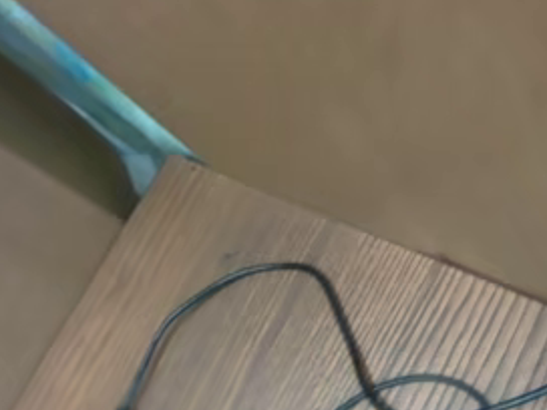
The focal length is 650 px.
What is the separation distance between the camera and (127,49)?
0.357m

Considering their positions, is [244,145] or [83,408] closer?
[244,145]

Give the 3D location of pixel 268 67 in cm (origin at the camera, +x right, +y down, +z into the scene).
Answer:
(-0.1, -5.7, 27.9)

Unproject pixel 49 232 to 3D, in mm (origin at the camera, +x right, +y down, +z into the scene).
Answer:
(-163, 21, 509)

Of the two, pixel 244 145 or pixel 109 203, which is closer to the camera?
pixel 244 145

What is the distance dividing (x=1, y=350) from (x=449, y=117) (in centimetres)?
40.7

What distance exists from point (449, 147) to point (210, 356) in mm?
276

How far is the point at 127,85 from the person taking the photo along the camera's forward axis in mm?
424

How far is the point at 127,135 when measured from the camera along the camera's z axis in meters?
0.560

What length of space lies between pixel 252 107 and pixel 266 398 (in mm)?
204

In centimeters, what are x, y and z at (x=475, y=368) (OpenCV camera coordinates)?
(12.4, 10.0, 38.2)

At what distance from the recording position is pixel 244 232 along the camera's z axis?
1.651 feet

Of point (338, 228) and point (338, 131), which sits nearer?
point (338, 131)

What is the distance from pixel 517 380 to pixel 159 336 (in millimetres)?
250

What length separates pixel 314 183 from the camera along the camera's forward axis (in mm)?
408

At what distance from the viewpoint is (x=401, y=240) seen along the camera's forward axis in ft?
1.400

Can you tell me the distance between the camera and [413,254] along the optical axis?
434 mm

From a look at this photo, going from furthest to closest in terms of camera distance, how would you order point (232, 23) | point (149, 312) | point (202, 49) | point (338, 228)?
point (149, 312)
point (338, 228)
point (202, 49)
point (232, 23)

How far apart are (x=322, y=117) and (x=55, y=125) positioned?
0.927ft

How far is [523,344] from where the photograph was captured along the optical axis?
1.229 feet

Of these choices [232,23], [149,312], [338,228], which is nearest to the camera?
[232,23]

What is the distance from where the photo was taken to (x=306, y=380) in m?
0.428

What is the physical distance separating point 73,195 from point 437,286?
0.281m
